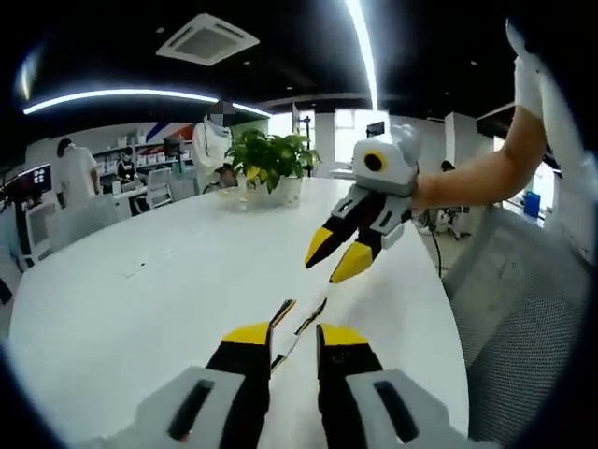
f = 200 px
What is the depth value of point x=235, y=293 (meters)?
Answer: 0.287 m
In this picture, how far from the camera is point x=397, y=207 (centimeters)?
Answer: 20.7 cm
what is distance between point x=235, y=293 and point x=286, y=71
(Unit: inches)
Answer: 169.1 in
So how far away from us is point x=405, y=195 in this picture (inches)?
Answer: 8.1 in
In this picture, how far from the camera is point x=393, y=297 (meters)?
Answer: 0.268 m
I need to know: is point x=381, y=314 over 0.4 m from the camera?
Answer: Nope
